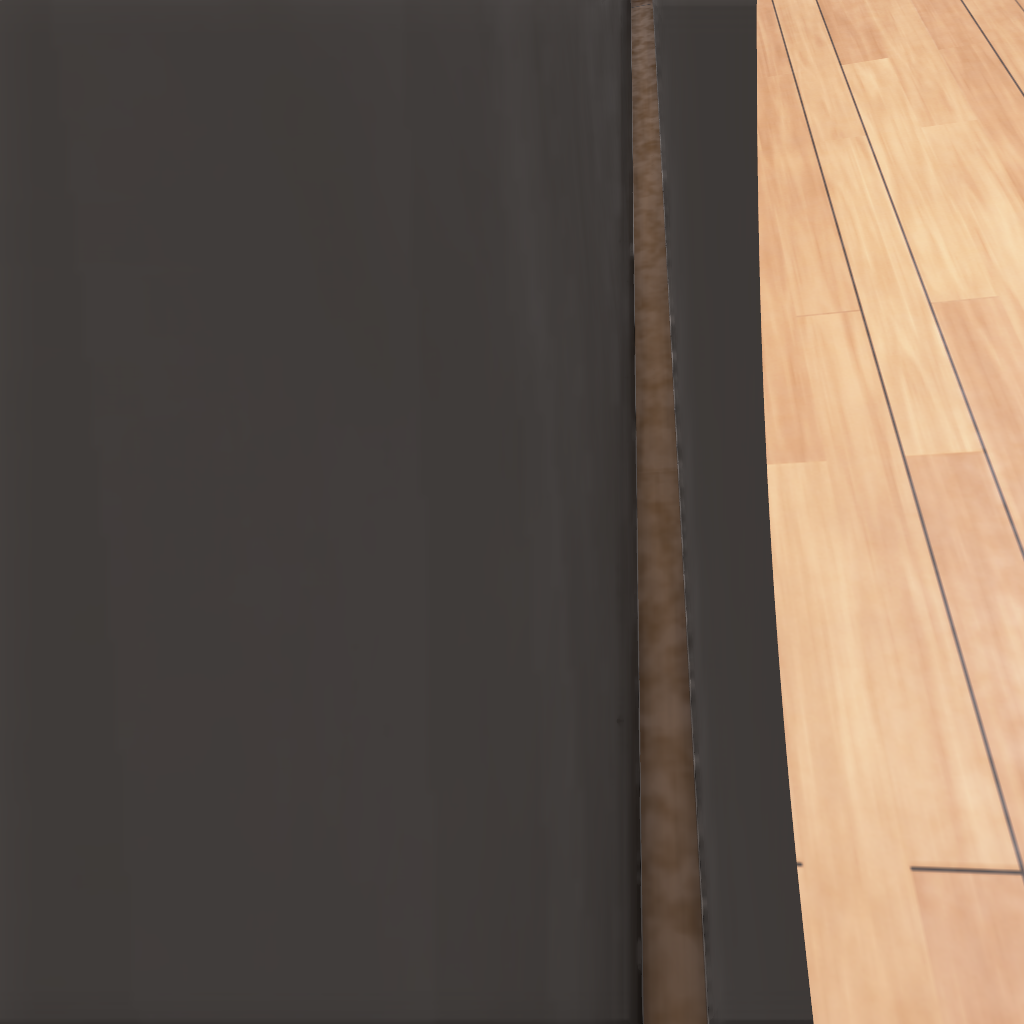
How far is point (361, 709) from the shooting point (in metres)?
0.192

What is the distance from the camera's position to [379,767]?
0.201m

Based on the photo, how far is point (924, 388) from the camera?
1.492 m

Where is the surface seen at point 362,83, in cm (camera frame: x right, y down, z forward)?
(-4.0, -11.6, 21.5)

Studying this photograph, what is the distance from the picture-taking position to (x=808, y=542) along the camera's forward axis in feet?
4.379

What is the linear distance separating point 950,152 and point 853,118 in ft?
0.965

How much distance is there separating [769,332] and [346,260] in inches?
63.47

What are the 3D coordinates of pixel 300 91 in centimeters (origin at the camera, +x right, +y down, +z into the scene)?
(-4.7, -9.4, 17.7)

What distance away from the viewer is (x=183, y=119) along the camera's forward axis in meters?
0.133

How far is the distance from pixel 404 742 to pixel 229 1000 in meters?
0.091

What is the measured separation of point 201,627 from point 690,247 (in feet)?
0.328

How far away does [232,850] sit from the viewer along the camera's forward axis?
13.6 cm

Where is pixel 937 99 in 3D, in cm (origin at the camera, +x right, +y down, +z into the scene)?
(112.0, -108.6, 208.9)

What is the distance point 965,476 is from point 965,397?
193 millimetres

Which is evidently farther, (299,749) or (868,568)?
(868,568)

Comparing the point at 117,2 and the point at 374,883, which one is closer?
the point at 117,2

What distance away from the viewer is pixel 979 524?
129.2 cm

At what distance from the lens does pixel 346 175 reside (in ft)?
0.658

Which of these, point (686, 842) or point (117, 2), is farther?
point (686, 842)

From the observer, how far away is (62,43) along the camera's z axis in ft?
0.351

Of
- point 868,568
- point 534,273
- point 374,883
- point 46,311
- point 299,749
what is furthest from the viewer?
point 868,568

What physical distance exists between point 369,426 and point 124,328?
9.3 cm

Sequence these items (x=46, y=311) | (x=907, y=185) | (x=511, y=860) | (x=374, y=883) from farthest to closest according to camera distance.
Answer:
(x=907, y=185) > (x=511, y=860) > (x=374, y=883) > (x=46, y=311)
